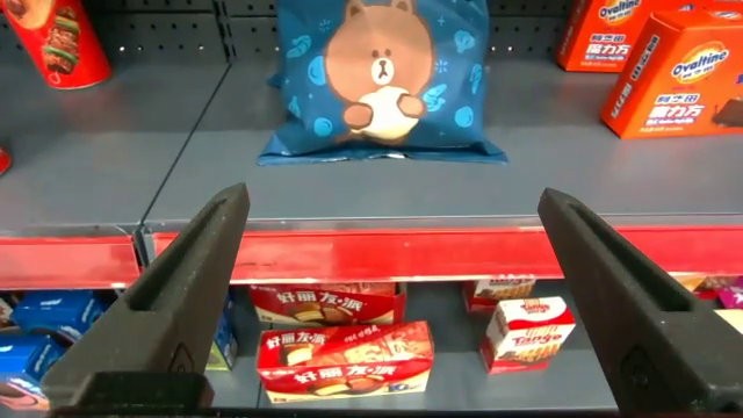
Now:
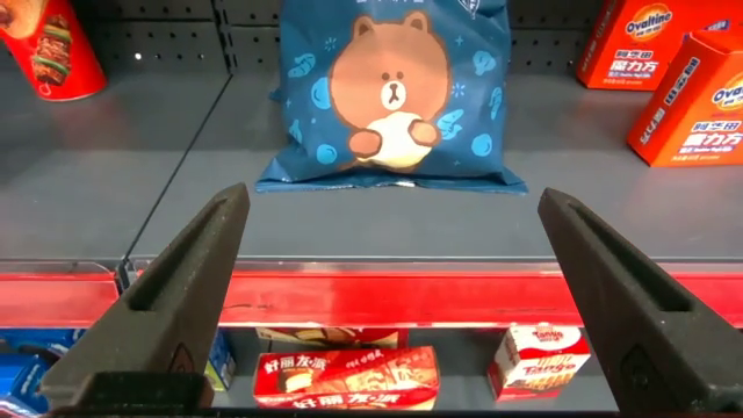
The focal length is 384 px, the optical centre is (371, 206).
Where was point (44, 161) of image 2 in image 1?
[59, 142]
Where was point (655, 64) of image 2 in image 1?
[627, 47]
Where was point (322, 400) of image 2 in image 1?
[322, 372]
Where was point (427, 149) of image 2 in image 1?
[414, 120]
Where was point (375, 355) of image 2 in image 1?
[372, 330]
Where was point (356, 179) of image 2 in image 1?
[351, 152]
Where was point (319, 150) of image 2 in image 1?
[316, 123]
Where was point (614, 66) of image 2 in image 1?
[590, 50]
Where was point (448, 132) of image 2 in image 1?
[433, 105]
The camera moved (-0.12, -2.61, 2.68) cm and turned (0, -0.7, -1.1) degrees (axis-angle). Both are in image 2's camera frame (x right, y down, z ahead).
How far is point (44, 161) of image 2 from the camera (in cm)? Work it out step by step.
Same point in image 1: (59, 142)
Lens distortion: small
Without the rotation = (59, 142) rotated by (0, 0.7, 1.1) degrees = (68, 137)
Disparity in x = 68 - 44 = 24 px
Pixels from centre = 68 - 371 = -303 px
Depth = (focal length * move right - pixels from centre * move ahead) / disparity = (384 * (-0.12) - (-303) * 2.68) / 24 = (-46.08 - (-812.04)) / 24 = 765.96 / 24 = 31.9 cm
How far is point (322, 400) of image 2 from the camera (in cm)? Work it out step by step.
Same point in image 1: (322, 372)
Lens distortion: small
Without the rotation = (322, 372) rotated by (0, 0.7, 1.1) degrees = (324, 371)
Disparity in y = 371 - 400 = -29 px
Pixels from centre = 371 - 206 = 165 px
Depth = (focal length * move down - pixels from centre * move ahead) / disparity = (384 * (-2.61) - 165 * 2.68) / (-29) = (-1002.24 - 442.2) / (-29) = -1444.44 / (-29) = 49.8 cm
